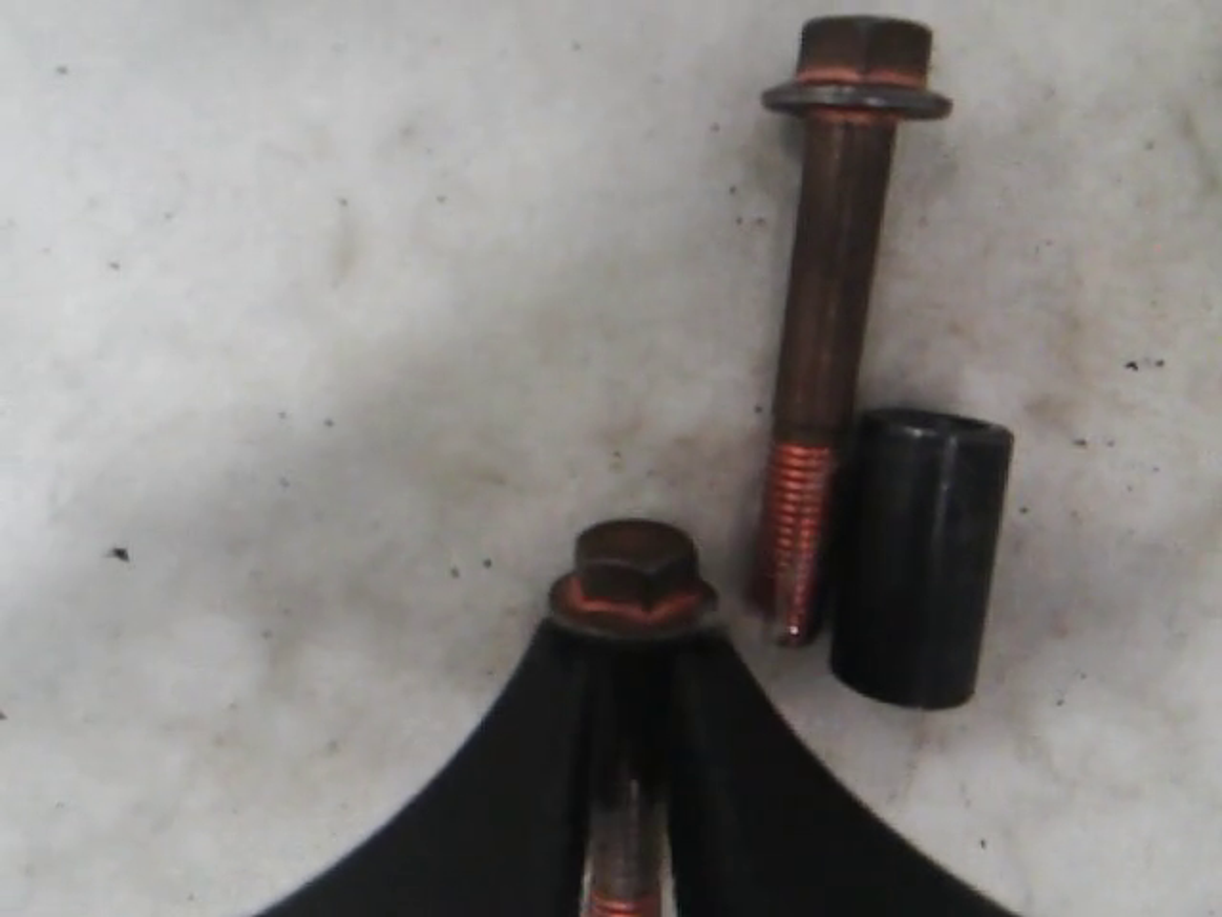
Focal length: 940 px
(1) In three-dimensional space, how far apart are the rusty brown hexagon-head bolt at x=634, y=579 and the short black cylindrical sleeve at x=921, y=558? A rough figure will do. Tell me briefly.
Solution: Best guess: 3 cm.
(2) In the real world, how long is the short black cylindrical sleeve at x=921, y=558? A rough figure will do. Tell me briefly.
Solution: Around 4 cm long.
(3) I'm about to grab the short black cylindrical sleeve at x=921, y=558. How wide is it? A rough figure will do. Tell me briefly.
Solution: roughly 2 cm
(4) The rusty brown hexagon-head bolt at x=634, y=579 is how far from the camera? A rough figure will do. Tell me briefly.
Solution: About 11 cm.
